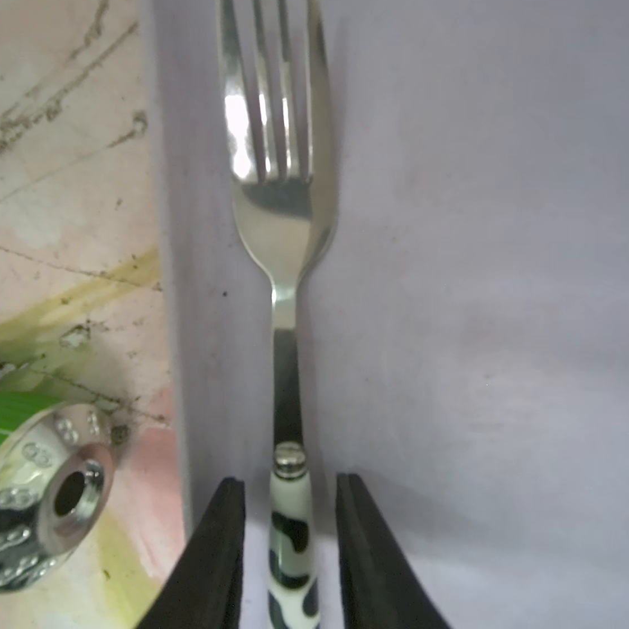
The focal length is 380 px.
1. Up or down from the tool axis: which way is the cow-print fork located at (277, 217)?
Move up.
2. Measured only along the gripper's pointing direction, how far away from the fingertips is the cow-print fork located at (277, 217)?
It's 20 millimetres.
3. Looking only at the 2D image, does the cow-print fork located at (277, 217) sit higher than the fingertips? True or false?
True.
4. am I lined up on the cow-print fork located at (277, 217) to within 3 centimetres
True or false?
false
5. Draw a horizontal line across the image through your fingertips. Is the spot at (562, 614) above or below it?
In the image, the spot at (562, 614) is below the fingertips.
